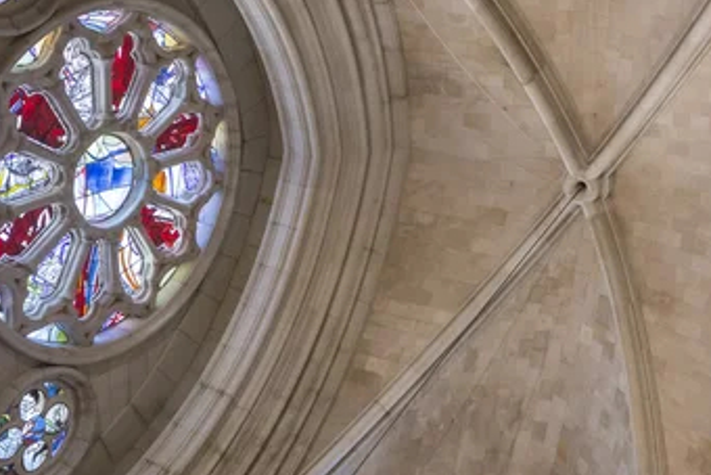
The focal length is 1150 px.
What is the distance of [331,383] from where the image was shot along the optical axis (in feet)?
31.4

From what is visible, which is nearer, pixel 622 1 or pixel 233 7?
pixel 622 1

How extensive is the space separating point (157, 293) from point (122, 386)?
2.58 ft

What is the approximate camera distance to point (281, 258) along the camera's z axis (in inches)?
382

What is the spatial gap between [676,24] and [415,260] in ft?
10.3

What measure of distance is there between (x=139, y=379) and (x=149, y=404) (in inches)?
9.1

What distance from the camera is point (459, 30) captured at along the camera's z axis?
28.7ft

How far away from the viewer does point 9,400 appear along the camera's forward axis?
26.8 ft

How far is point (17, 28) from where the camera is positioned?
7.50 m

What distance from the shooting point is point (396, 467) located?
9.46 metres

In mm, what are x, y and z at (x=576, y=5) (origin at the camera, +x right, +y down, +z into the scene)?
(1559, -1640, 8023)

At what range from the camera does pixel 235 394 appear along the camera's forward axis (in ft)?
31.0

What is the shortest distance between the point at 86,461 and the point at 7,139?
271 centimetres

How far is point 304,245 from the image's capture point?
31.8 feet

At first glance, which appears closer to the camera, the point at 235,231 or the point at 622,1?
the point at 622,1

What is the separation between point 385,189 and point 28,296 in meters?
3.04

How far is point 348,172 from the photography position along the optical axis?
9697mm

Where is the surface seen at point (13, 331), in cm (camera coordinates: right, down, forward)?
(-237, 65, 813)

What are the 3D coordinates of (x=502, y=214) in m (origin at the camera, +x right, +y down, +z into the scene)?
(1.22, -0.19, 9.46)

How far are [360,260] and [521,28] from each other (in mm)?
2551

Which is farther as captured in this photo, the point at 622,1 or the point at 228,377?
the point at 228,377
